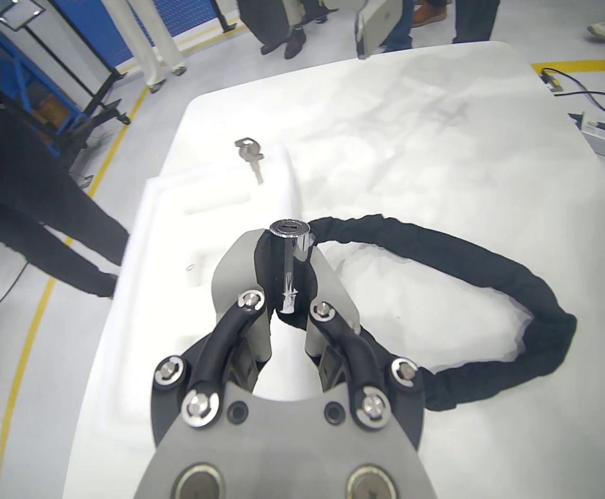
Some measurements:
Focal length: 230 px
Query: How far is the chrome lock cylinder at (289, 279) away from the point at (430, 385)?
(1) 0.150 m
(2) 0.090 m
(3) 0.251 m
Result: 1
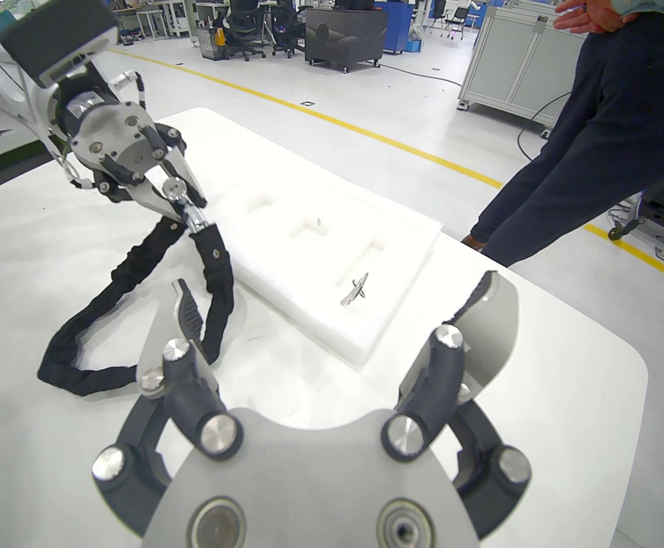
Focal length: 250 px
Query: How far is the white foam tray at (399, 244) away from the small silver key at (355, 291)?
(1) 0.134 m
(2) 0.094 m
Result: 2
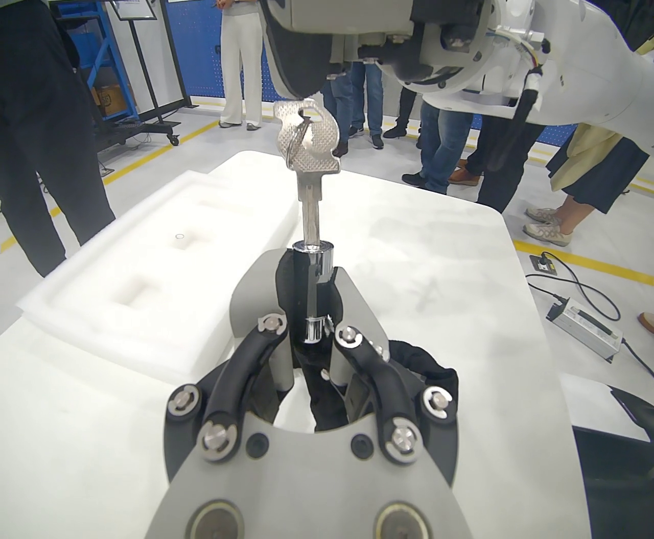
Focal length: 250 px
Query: How far is the point at (449, 151) away from the point at (386, 405)?
(1) 0.933 m
(2) 1.648 m
Result: 2
